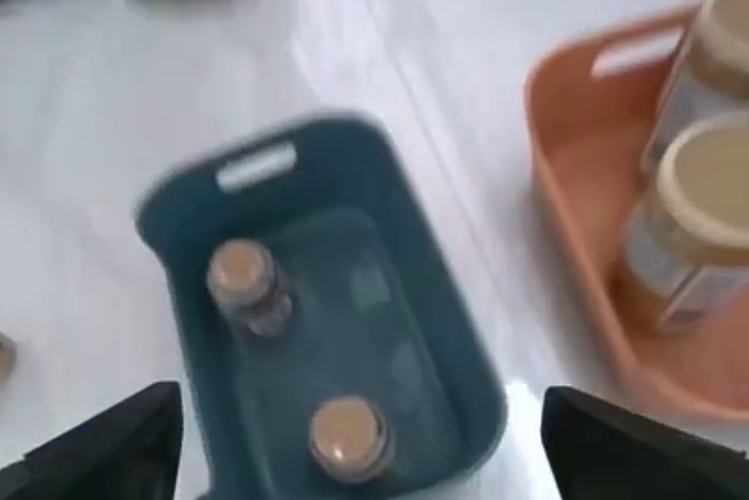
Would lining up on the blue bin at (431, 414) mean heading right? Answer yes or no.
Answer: Yes.
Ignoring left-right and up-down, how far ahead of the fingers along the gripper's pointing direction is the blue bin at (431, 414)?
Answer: About 196 millimetres.
